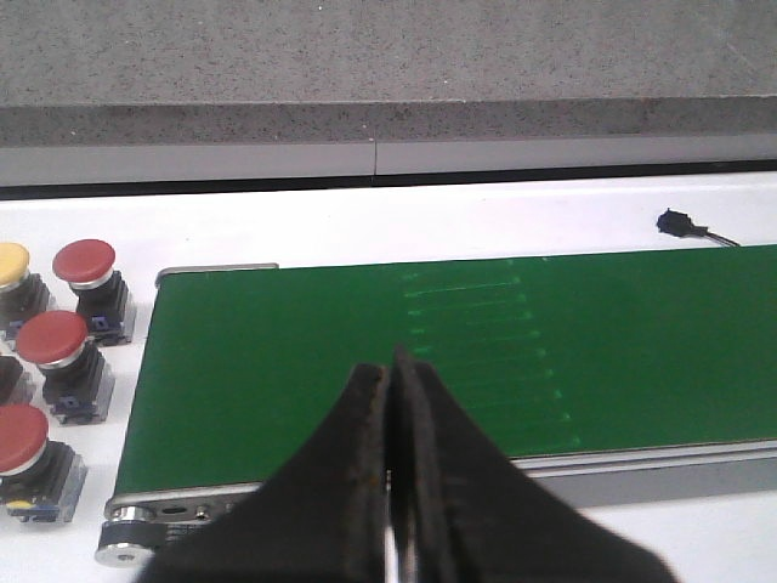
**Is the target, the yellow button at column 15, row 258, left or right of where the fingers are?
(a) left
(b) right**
a

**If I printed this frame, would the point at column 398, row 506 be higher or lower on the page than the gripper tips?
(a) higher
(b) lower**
b

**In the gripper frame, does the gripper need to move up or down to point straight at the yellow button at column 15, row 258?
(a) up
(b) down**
b

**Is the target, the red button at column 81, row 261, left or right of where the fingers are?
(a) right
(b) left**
b

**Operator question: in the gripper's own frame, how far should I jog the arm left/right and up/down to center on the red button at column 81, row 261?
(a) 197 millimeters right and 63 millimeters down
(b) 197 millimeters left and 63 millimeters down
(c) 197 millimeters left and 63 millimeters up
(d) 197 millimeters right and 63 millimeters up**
b

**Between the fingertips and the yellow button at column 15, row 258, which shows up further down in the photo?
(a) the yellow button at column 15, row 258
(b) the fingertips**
b

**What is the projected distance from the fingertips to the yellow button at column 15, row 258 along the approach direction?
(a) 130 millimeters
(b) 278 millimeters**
b

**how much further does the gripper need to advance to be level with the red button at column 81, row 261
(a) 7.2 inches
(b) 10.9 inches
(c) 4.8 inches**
b

